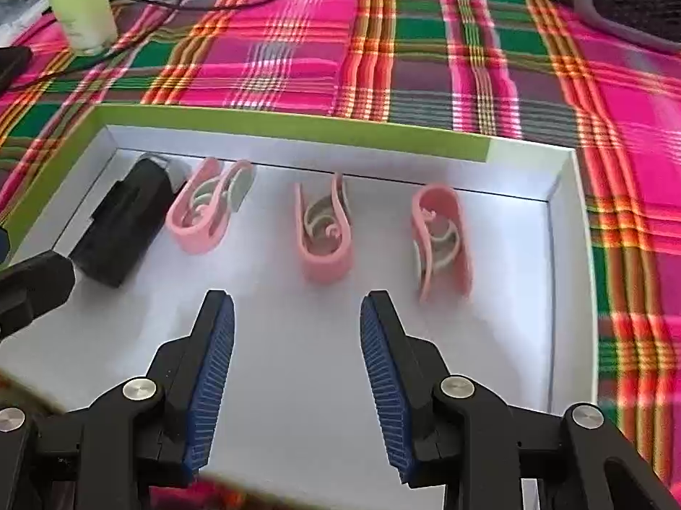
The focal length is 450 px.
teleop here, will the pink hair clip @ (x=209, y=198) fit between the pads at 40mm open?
yes
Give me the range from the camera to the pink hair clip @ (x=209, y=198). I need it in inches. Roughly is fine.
It's about 8in away.
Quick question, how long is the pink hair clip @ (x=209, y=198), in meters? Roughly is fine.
close to 0.04m
